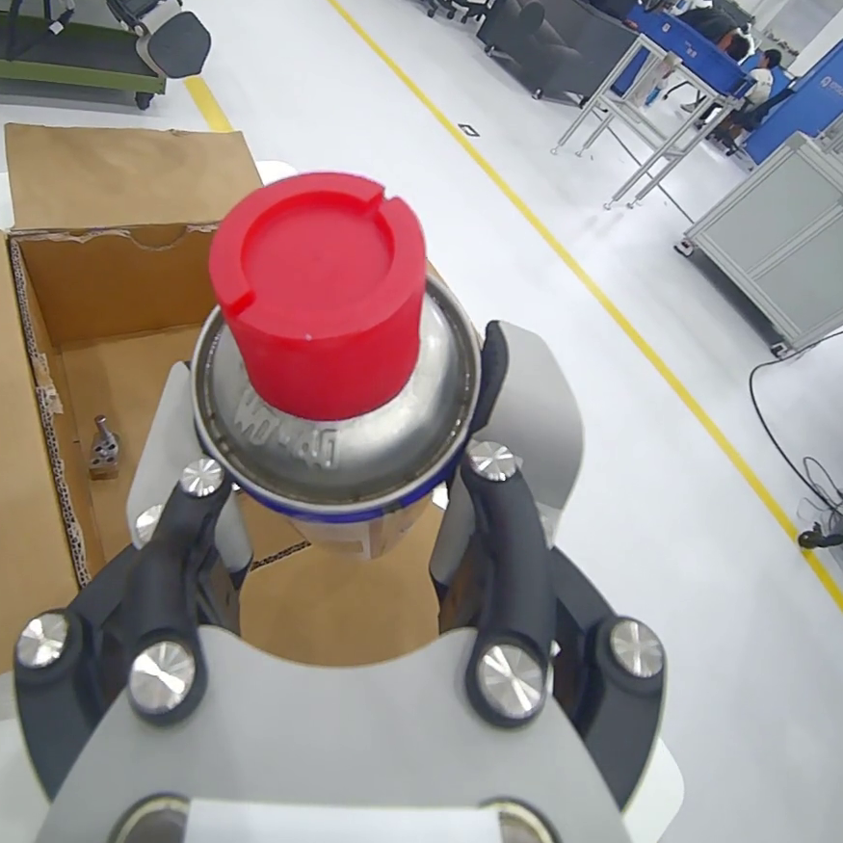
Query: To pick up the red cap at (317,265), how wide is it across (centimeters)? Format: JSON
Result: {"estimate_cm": 3.3}
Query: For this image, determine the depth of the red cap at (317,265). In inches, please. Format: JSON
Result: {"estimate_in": 3.0}
